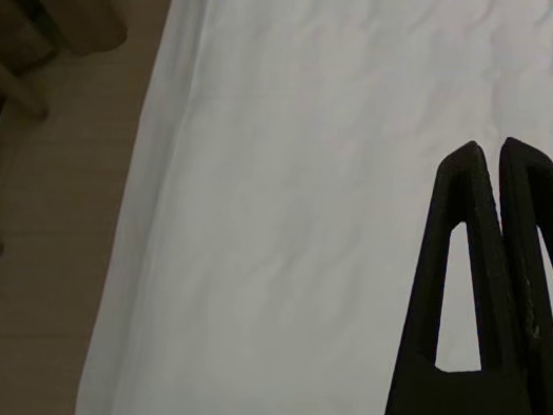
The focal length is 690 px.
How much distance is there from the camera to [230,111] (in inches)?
27.04

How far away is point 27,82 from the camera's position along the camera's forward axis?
5.414ft

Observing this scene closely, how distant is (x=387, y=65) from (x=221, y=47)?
173 mm

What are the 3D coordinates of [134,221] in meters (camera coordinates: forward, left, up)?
(0.651, 0.122, -0.012)

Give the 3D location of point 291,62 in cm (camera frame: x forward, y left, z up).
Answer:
(70.3, -1.7, 14.8)

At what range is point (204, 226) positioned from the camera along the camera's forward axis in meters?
0.626

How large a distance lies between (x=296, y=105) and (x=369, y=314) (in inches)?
9.00

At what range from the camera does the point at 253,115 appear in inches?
26.80

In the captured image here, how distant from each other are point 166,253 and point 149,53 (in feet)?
3.576

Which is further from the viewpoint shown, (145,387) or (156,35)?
(156,35)

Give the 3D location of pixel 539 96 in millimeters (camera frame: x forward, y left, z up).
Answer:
(619, -251, 108)

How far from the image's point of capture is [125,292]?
61.8cm

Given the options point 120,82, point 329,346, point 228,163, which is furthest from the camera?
point 120,82

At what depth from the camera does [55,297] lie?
1400 millimetres

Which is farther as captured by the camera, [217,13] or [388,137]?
[217,13]

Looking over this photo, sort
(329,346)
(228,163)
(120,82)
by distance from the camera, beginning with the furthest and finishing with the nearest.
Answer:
(120,82)
(228,163)
(329,346)

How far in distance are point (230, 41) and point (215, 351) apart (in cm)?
32.9

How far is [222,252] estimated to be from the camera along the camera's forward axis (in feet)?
2.008

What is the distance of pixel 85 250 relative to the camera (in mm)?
1428

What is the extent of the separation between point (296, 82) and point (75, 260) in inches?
33.92

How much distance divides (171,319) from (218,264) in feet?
0.191

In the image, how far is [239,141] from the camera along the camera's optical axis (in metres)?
0.668

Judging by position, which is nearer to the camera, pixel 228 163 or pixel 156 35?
pixel 228 163
